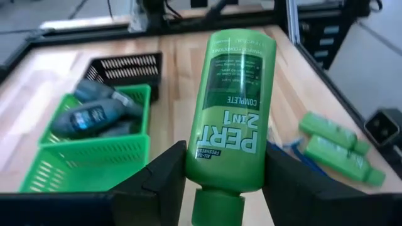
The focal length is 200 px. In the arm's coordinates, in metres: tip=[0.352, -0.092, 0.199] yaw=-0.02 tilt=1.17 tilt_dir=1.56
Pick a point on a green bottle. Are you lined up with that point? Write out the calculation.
Green bottle: at (232, 107)
Going straight down, the gripper lands at: (221, 150)
Gap right in the image ≈ 0.004 m
Gap up in the image ≈ 0.002 m
Image right, in the arm's axes = (cos(yaw), sin(yaw)) = (cos(-0.02), sin(-0.02)) = (1.000, -0.020)
Image up, in the arm's axes = (-sin(yaw), cos(yaw)) = (0.020, 1.000)
Move = gap right × image right + gap up × image up = 0.004 × (1.000, -0.020) + 0.002 × (0.020, 1.000) = (0.004, 0.002) m
Target = tip + move = (0.352, -0.092) + (0.004, 0.002) = (0.356, -0.090) m
Length of the move = √(0.004² + 0.002²) = 0.004 m
Lined up (within 0.02 m)? 0.004 < 0.02, so yes
